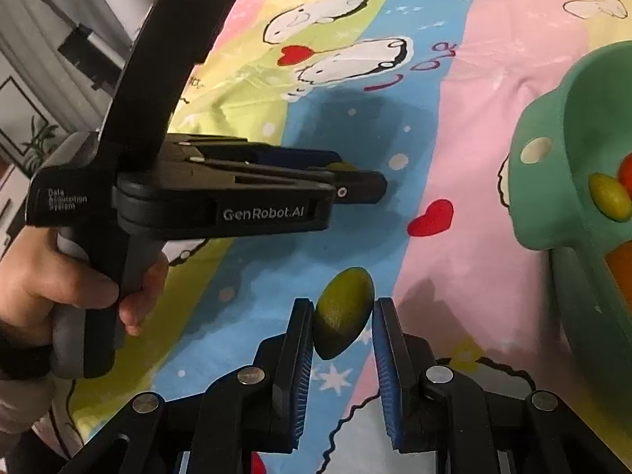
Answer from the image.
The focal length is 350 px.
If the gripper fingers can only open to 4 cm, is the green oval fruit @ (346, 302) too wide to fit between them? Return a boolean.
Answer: False
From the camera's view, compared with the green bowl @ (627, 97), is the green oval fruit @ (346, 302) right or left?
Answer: Left
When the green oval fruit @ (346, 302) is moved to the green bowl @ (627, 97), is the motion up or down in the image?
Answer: Up
